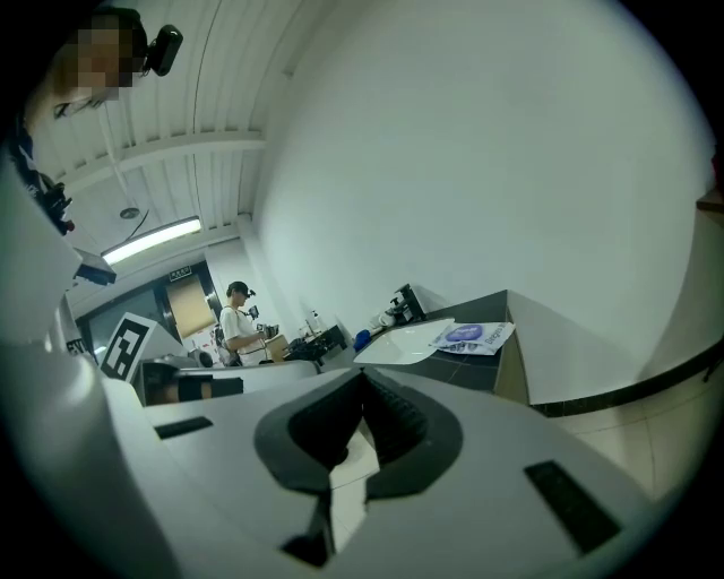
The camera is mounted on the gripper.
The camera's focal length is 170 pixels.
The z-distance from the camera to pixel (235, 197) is 187.5 cm.
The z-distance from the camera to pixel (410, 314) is 82.0 cm.
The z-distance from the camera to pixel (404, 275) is 83.8 cm.
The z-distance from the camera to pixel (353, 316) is 127.0 cm.
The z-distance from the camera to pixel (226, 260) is 224.1 cm.
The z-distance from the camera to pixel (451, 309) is 68.5 cm.
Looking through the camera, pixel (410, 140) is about 56.4 cm away.
